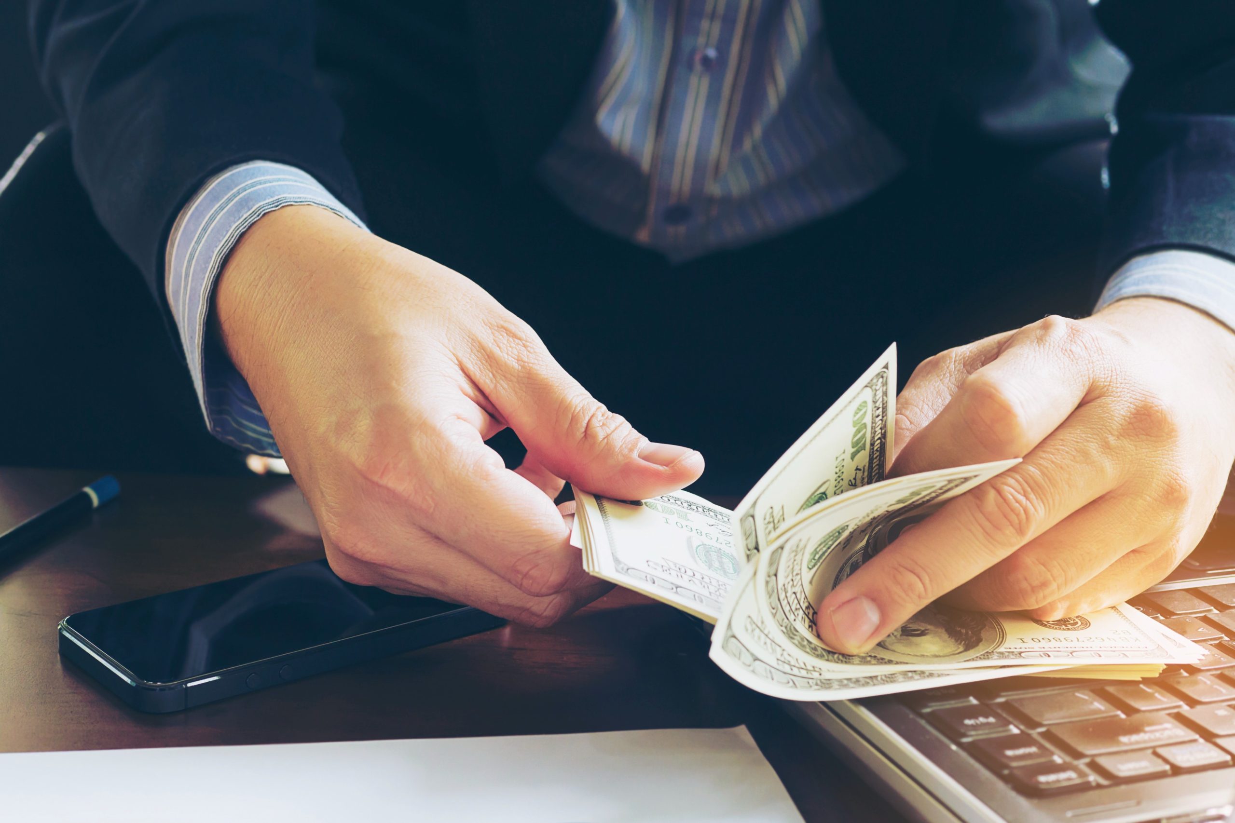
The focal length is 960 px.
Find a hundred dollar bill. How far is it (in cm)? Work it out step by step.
Location: (935, 623)
Opposite edges: (761, 553), (1194, 656)
Span in pixels = √((1194 - 761)² + (656 - 553)²) = 445 px
Actual span ≈ 11.0 cm
Distance = focal length · actual span / span in pixels = 960 · 11.0 / 445 = 23.7 cm
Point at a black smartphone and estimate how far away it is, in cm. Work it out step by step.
Location: (251, 634)
Opposite edges: (62, 653), (499, 620)
Span in pixels = √((499 - 62)² + (653 - 620)²) = 438 px
Actual span ≈ 10.9 cm
Distance = focal length · actual span / span in pixels = 960 · 10.9 / 438 = 23.9 cm
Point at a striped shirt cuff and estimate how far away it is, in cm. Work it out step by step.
Location: (203, 272)
Opposite edges: (210, 429), (245, 163)
Span in pixels = √((245 - 210)² + (429 - 163)²) = 268 px
Actual span ≈ 8.5 cm
Distance = focal length · actual span / span in pixels = 960 · 8.5 / 268 = 30.4 cm
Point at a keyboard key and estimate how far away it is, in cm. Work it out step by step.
Location: (1121, 733)
Opposite edges: (1053, 737), (1194, 732)
Span in pixels = √((1194 - 1053)² + (737 - 732)²) = 141 px
Actual span ≈ 3.0 cm
Distance = focal length · actual span / span in pixels = 960 · 3.0 / 141 = 20.4 cm
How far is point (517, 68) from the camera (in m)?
0.422
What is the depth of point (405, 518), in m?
0.238
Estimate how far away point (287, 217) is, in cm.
29.4
